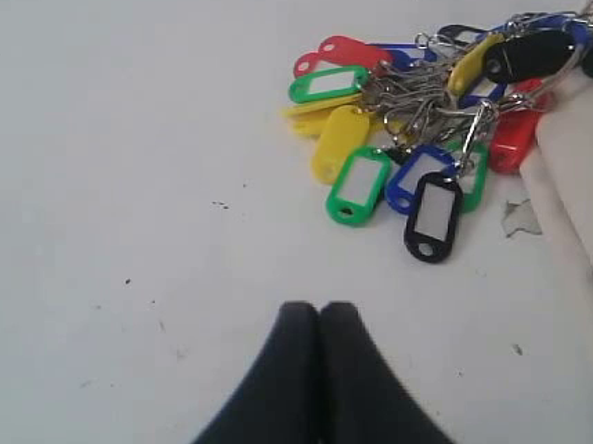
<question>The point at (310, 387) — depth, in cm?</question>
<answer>9.0 cm</answer>
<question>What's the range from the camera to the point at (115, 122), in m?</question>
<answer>0.376 m</answer>
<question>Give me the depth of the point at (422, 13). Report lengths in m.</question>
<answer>0.431 m</answer>
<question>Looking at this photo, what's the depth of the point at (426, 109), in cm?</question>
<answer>35.5 cm</answer>
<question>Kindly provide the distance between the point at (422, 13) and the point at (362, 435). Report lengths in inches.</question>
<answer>15.5 in</answer>
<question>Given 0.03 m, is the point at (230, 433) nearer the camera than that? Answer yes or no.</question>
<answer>No</answer>
